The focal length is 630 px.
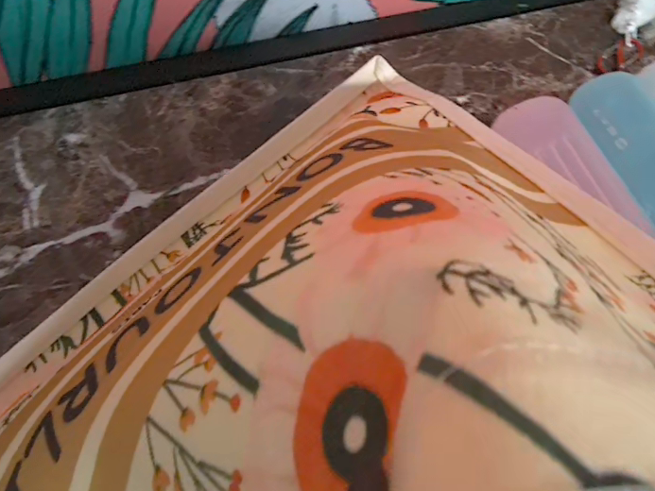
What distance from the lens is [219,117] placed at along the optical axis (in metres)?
0.488

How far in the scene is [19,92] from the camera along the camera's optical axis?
19.80 inches

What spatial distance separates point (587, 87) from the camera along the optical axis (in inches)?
19.31

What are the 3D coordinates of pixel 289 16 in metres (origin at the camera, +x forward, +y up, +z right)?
(0.521, 0.183, -0.031)

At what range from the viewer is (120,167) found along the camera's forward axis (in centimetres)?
47.3

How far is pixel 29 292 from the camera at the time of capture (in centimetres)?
44.2

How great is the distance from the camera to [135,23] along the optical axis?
1.592ft

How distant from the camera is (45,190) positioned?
18.33 inches

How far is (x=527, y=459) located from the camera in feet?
0.279

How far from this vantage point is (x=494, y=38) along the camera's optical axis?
524mm
